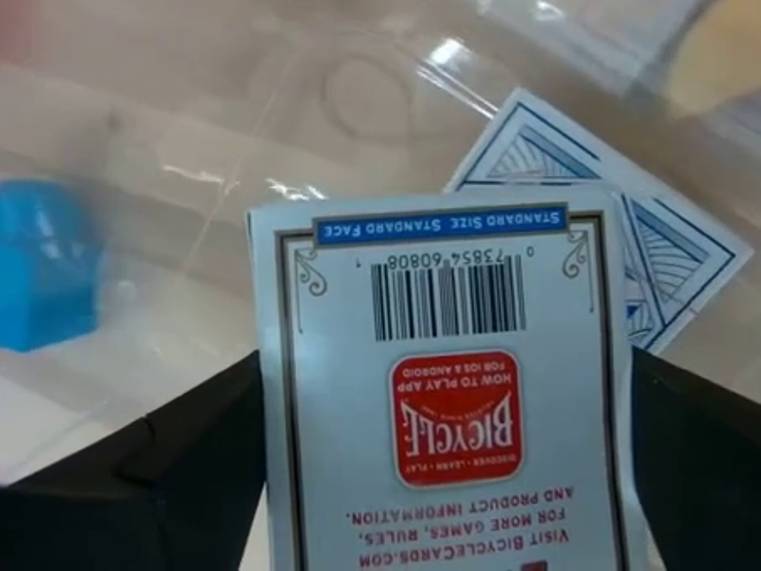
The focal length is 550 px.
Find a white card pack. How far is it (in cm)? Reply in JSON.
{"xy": [444, 405], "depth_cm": 8.8}
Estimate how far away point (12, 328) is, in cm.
18.5
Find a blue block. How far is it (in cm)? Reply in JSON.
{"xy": [27, 286], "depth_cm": 18.3}
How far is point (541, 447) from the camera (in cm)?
8.9
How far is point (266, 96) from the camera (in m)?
0.17
